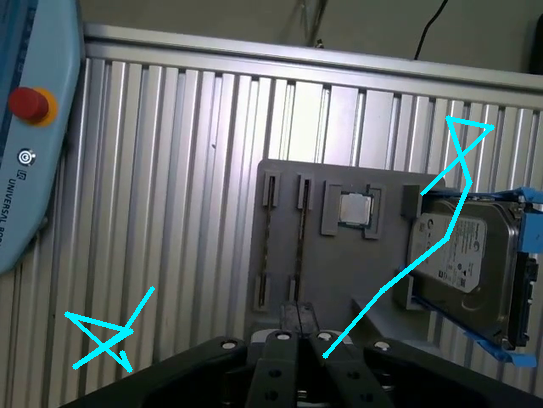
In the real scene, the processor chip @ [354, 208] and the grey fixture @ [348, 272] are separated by 0.072 m, point to point.
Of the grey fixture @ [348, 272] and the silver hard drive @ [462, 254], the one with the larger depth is the grey fixture.
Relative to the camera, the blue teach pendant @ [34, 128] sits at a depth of 0.320 m.
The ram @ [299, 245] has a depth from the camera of 0.361 m.
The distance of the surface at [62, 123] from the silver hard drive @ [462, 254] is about 0.383 m.
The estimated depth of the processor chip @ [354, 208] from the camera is 0.357 m.
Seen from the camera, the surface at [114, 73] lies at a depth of 0.358 m.
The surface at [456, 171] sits 0.373 m from the camera.
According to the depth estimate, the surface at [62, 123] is 0.324 m from the camera.
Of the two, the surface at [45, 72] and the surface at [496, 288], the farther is the surface at [45, 72].
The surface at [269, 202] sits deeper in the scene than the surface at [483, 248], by 0.101 m.
